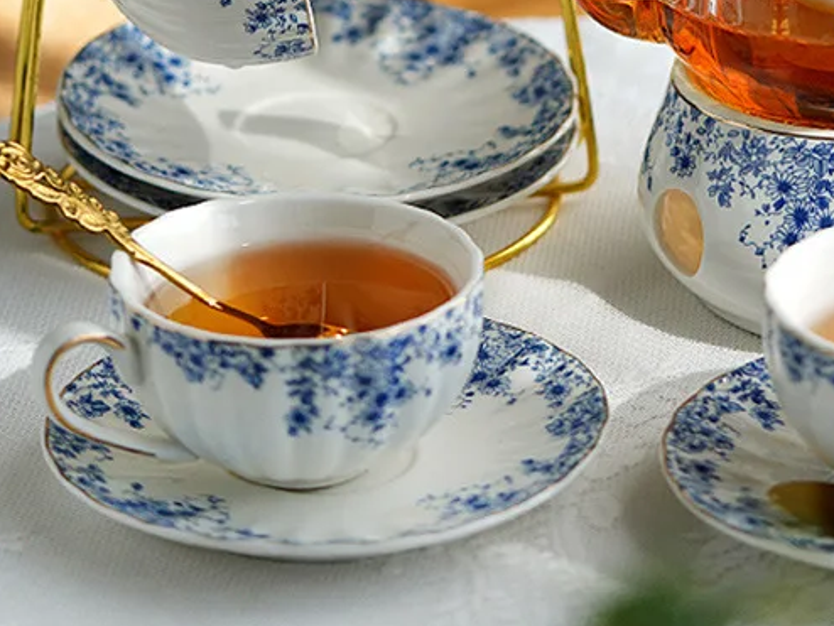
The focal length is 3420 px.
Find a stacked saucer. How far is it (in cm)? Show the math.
Pixel: (326, 113)
Opposite edges: (58, 118), (569, 103)
Size in pixels = √((569 − 58)² + (118 − 103)²) = 511 px
Real size ≈ 16.0 cm
Depth = focal length × real size ÷ size in pixels = 3420 × 16.0 ÷ 511 = 107.1 cm
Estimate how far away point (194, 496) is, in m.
0.849
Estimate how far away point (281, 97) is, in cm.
109.7
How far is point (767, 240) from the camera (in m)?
0.936
